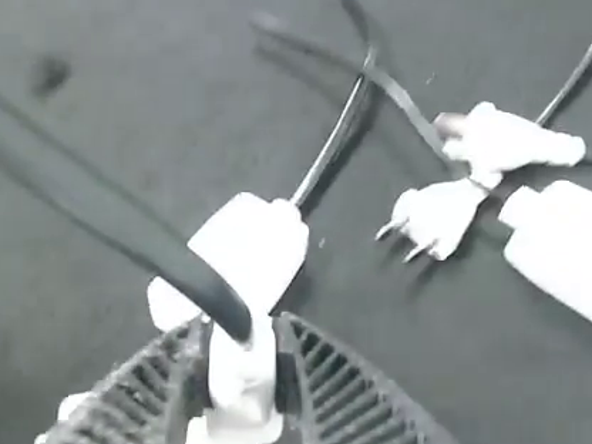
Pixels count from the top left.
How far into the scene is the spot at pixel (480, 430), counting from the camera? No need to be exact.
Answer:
I'd say 18 cm.
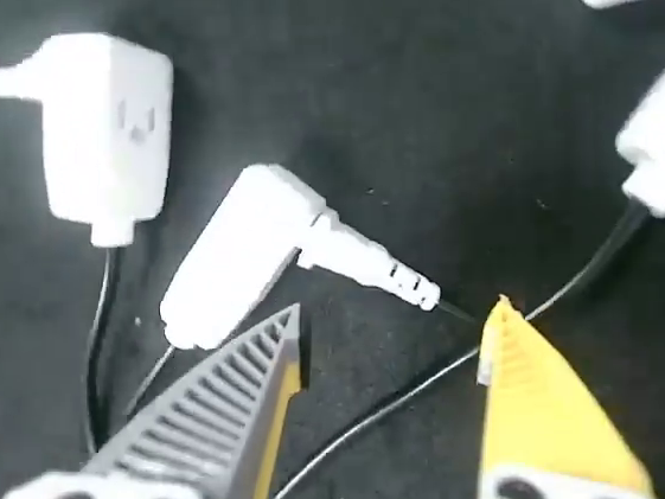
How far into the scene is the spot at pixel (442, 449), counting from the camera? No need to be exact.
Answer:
I'd say 16 cm.
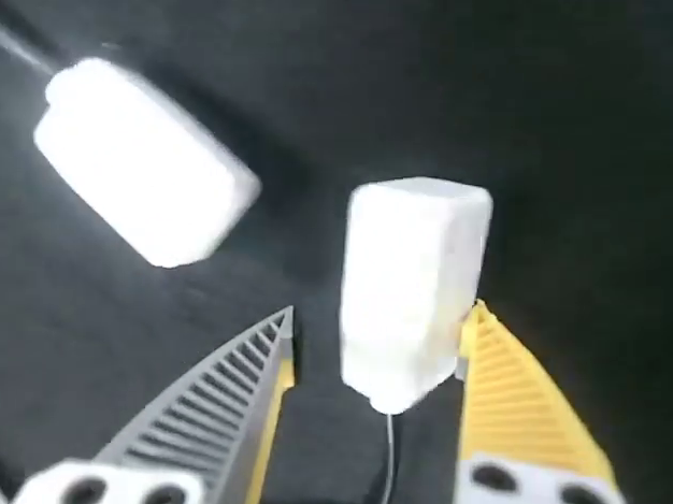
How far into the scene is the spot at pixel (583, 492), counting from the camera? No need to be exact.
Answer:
I'd say 7 cm.
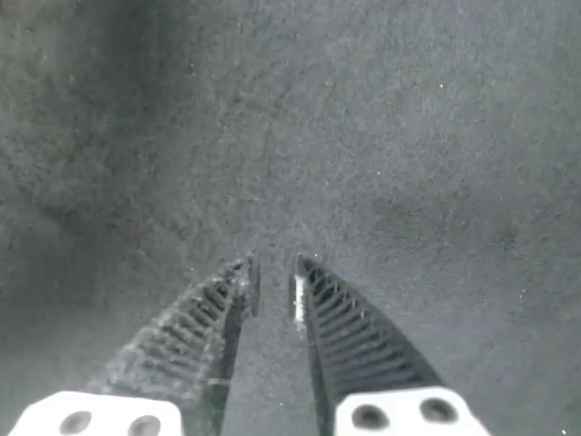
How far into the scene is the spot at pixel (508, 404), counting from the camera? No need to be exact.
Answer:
I'd say 21 cm.
